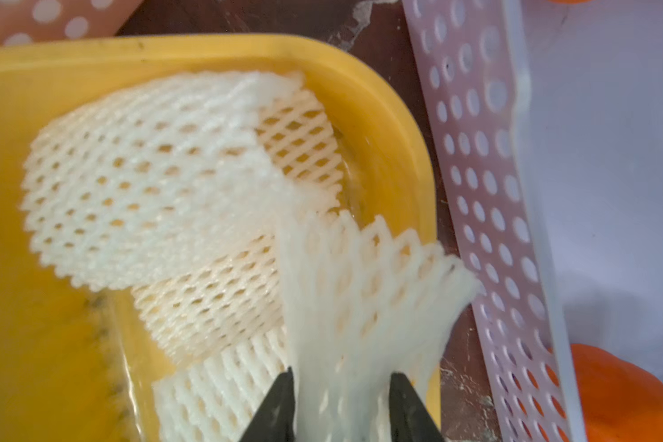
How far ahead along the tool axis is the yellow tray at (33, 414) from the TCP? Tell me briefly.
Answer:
Around 0.4 inches to go.
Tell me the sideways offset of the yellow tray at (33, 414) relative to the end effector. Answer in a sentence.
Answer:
It's 4.8 inches left.
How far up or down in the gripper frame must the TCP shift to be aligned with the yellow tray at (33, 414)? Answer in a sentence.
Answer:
The yellow tray at (33, 414) is 1.1 inches down.
